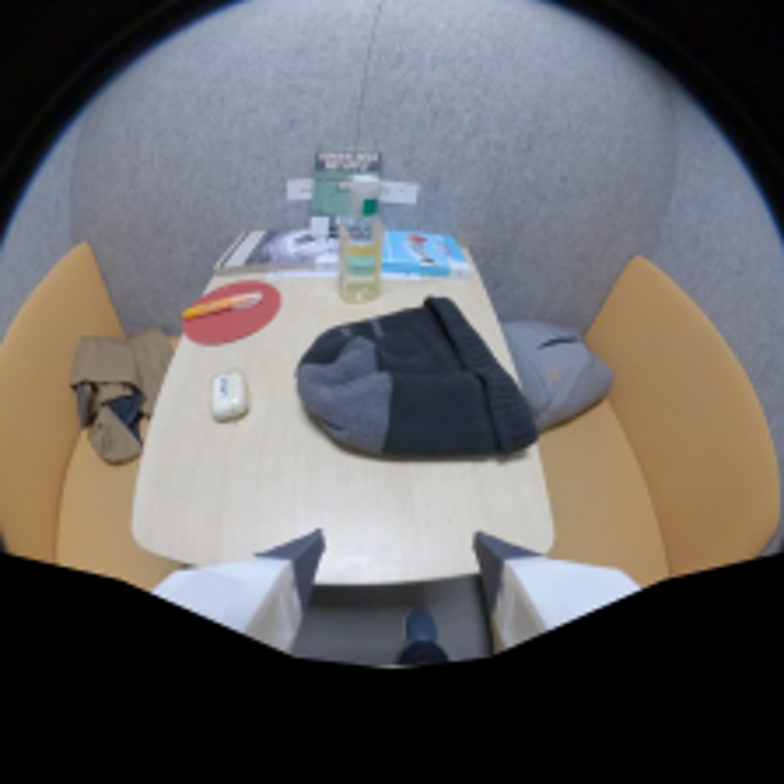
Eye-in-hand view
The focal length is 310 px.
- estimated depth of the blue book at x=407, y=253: 568 mm
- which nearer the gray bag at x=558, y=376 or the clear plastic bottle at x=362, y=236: the clear plastic bottle
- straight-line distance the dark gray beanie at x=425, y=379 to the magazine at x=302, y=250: 416 mm
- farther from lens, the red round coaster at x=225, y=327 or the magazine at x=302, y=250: the magazine
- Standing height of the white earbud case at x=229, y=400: 24 mm
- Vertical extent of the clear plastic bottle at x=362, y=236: 191 mm
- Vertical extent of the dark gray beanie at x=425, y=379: 51 mm
